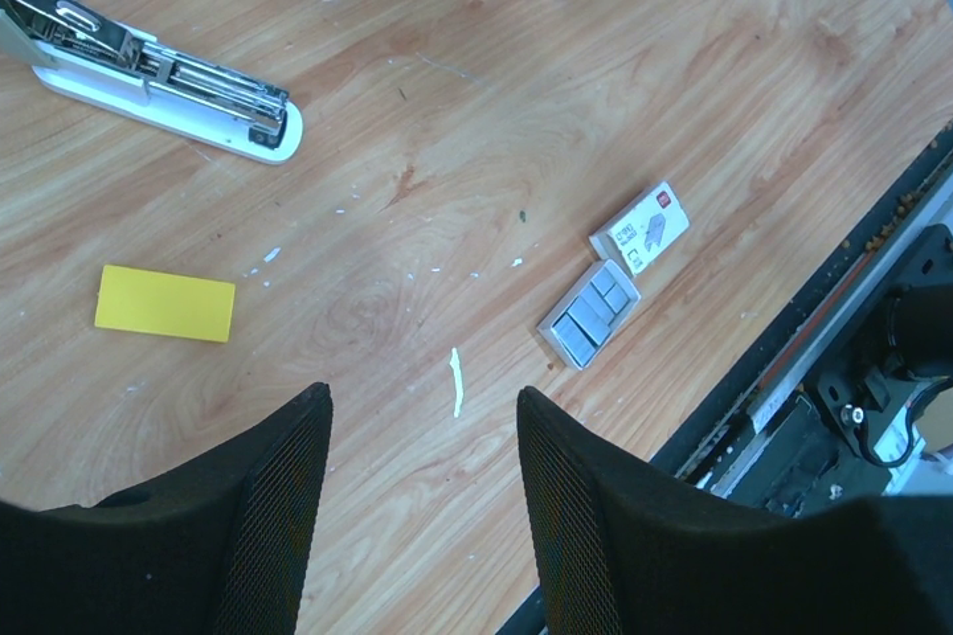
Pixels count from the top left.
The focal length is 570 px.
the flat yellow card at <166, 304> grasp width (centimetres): 2.5
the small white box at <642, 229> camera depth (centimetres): 31.3
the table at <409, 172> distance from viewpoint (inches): 11.2
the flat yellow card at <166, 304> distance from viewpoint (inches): 9.0
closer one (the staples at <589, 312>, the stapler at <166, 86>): stapler
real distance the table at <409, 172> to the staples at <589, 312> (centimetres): 11.9
